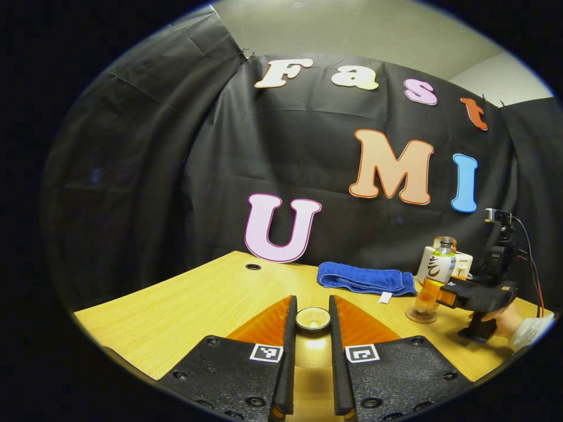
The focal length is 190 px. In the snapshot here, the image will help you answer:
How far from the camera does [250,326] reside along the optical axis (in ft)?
0.323

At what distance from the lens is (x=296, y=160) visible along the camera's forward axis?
84.2 cm

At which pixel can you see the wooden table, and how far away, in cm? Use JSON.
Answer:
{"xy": [186, 310], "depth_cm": 29.5}

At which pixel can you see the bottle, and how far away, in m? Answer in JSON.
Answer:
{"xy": [437, 273], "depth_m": 0.276}

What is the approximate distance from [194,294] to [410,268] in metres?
0.856

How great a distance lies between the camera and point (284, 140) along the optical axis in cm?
85.7

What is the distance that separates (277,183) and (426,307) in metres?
0.790

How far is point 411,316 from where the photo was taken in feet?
1.037

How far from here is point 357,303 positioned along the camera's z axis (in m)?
0.424

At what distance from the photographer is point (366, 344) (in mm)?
67

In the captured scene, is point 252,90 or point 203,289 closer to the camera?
point 203,289

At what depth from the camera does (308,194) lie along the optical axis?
0.818 m

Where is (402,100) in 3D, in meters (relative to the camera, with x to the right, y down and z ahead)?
(0.605, -0.692, 0.683)

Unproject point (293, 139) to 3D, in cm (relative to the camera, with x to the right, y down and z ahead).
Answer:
(4.7, -38.8, 84.3)

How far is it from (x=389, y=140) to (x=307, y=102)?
474 millimetres

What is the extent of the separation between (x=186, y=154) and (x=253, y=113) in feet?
1.433

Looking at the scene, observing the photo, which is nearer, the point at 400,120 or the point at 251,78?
the point at 400,120

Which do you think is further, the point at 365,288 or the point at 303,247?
the point at 303,247

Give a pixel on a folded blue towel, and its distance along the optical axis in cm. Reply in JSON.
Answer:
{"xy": [365, 279], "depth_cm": 53.6}

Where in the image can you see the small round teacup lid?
(312,319)

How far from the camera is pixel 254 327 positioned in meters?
0.097
